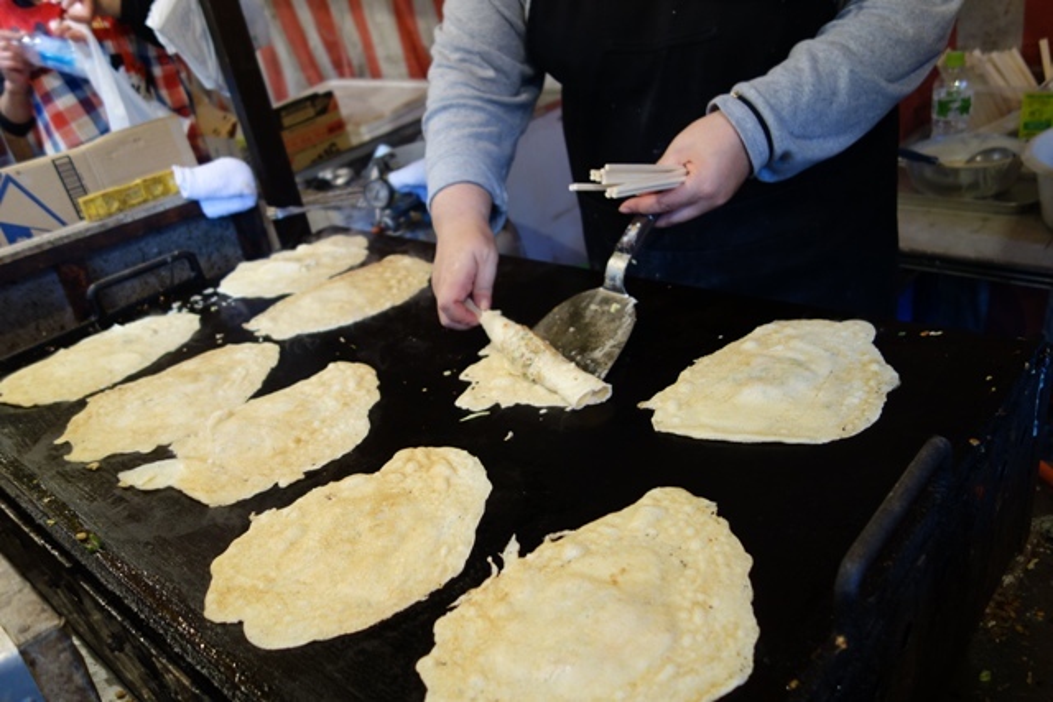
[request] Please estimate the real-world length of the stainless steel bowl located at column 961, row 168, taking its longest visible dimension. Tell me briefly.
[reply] 0.19 m, roughly.
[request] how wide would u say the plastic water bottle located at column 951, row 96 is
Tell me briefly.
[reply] I'd estimate 0.07 m.
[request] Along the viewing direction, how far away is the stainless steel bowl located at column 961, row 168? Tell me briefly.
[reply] I'd say 1.83 m.
